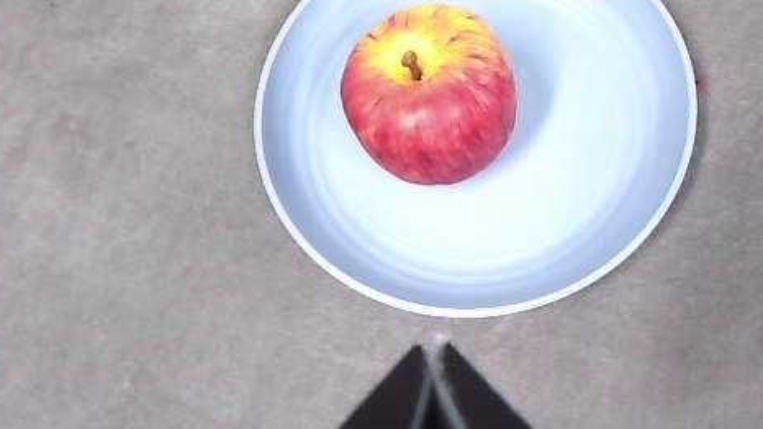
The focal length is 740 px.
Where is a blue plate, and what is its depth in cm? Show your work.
Location: (586, 182)
Opposite edges: (254, 117), (696, 117)
Span in the image = 696 - 254 = 442 px
Actual span ≈ 19.8 cm
Distance = focal length * actual span / span in the image = 740 * 19.8 / 442 = 33.1 cm
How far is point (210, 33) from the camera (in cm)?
38.9
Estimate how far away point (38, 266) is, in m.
0.354
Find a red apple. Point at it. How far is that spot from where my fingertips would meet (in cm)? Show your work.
Where the fingertips would meet: at (434, 363), depth ≈ 13.4 cm
Red apple: at (431, 94), depth ≈ 28.7 cm
Forward = object depth - fingertip depth = 28.7 - 13.4 = 15.3 cm
Right of the fingertips ≈ -0.1 cm
Down from the fingertips ≈ -7.5 cm
Distance = sqrt(forward^2 + right^2 + down^2) = sqrt(15.3^2 + (-0.1)^2 + (-7.5)^2) = 17.0 cm
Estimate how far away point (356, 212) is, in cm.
34.8
